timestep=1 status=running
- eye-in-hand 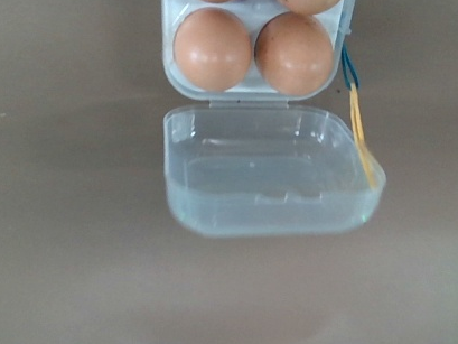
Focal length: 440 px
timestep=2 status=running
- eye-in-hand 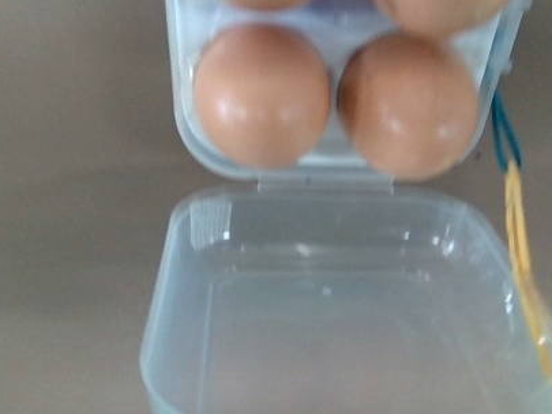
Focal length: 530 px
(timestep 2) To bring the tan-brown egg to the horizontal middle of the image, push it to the left.
